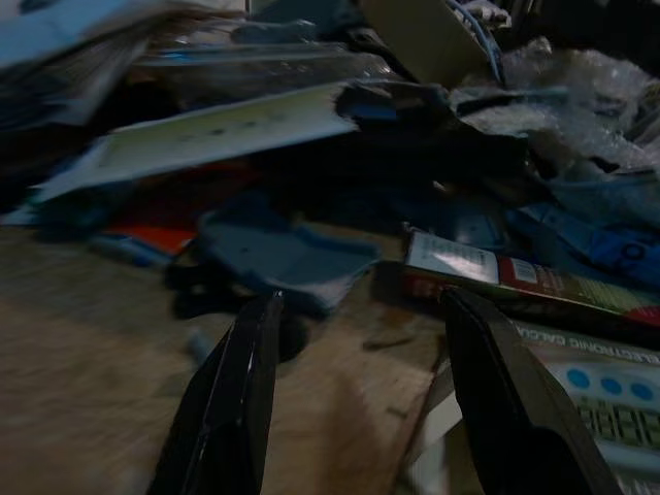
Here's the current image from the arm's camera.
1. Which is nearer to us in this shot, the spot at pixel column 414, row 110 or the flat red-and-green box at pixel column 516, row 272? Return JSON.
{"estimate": "flat red-and-green box at pixel column 516, row 272"}
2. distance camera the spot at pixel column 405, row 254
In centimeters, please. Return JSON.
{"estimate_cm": 18.9}
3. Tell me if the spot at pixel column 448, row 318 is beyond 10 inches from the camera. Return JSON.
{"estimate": false}
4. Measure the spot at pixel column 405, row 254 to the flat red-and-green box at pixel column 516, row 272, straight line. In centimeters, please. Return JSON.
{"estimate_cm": 4.8}
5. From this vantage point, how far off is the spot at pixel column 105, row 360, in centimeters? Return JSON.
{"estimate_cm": 15.8}
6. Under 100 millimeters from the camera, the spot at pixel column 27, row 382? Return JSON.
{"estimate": false}
